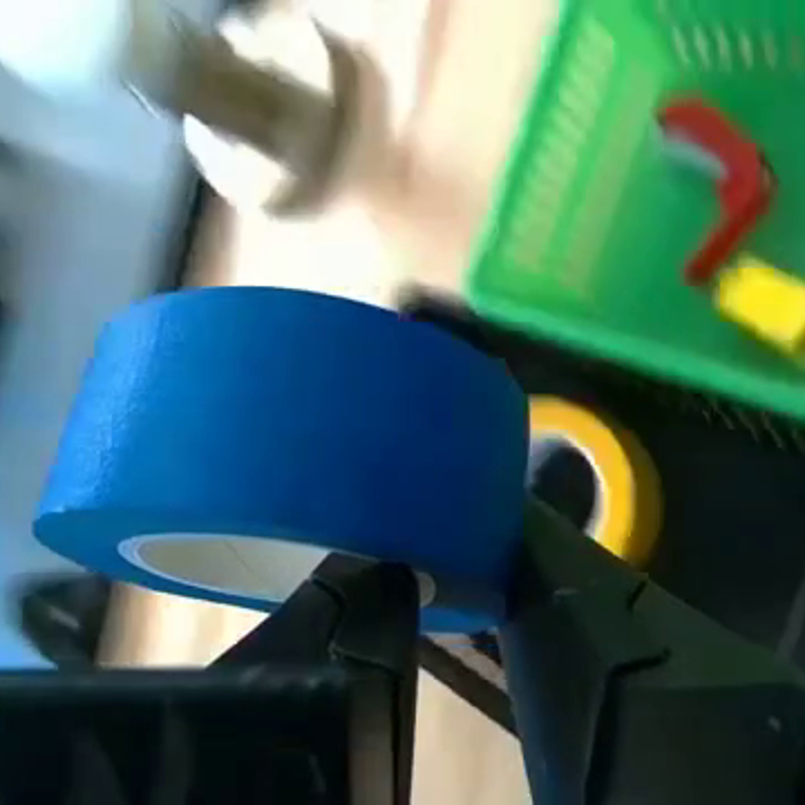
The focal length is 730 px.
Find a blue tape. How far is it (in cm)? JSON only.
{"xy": [294, 421], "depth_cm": 7.5}
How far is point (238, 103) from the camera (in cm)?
34.1
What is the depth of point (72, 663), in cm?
42.2
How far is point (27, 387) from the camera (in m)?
2.53
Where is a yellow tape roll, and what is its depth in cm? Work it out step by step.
Position in the image: (566, 425)
Edge pixels: (538, 396), (655, 537)
Size in the image = sqrt((655 - 538)**2 + (537 - 396)**2) = 183 px
Actual size ~ 5.8 cm
Distance from the camera = focal length * actual size / size in the image = 730 * 5.8 / 183 = 23.1 cm
